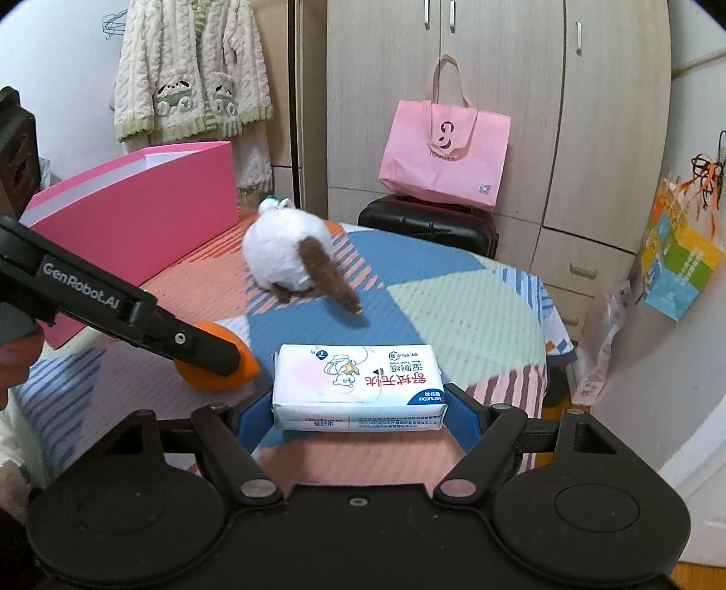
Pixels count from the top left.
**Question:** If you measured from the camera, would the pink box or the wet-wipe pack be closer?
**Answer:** the wet-wipe pack

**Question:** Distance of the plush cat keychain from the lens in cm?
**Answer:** 24.1 cm

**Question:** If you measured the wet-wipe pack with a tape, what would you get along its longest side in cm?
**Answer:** 6.9 cm

